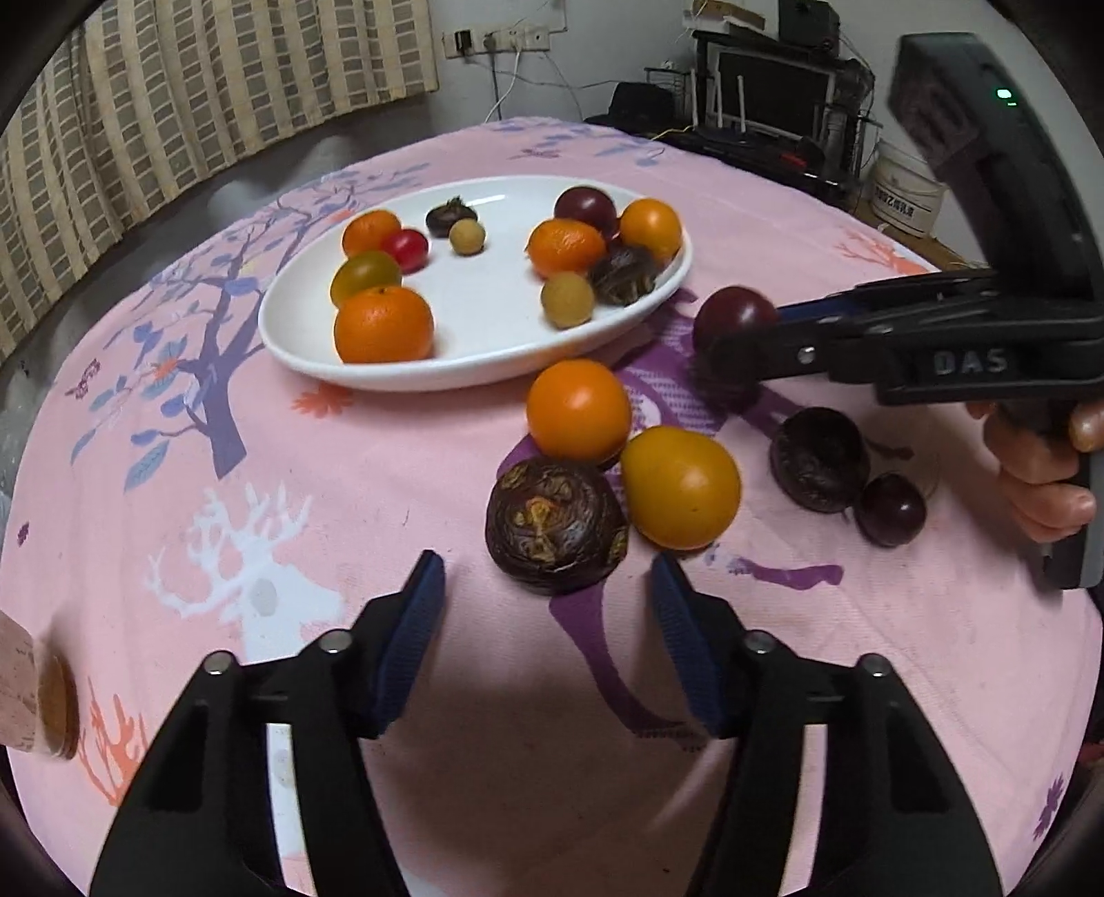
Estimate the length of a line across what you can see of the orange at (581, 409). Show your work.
Actual size ≈ 3.6 cm
Endpoints: (526, 402), (631, 417)
Size in the image = sqrt((631 - 526)^2 + (417 - 402)^2) = 106 px
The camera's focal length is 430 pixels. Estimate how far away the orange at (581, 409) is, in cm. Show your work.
Depth = focal length * actual size / size in the image = 430 * 3.6 / 106 = 14.6 cm
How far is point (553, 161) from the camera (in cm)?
41.3
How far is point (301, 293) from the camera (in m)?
0.224
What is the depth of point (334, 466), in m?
0.162
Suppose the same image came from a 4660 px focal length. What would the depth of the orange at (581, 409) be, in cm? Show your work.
Depth = focal length * actual size / size in the image = 4660 * 3.6 / 106 = 158.3 cm
